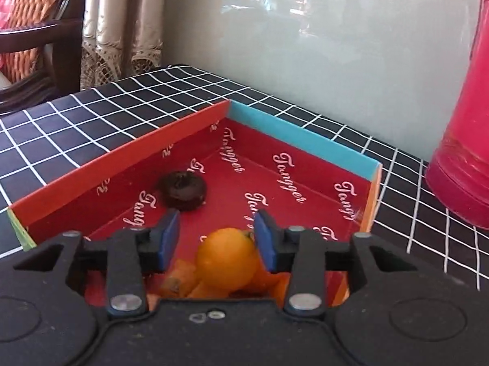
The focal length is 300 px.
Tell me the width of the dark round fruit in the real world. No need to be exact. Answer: 0.04 metres
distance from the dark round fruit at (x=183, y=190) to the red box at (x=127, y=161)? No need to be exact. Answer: 0.05 metres
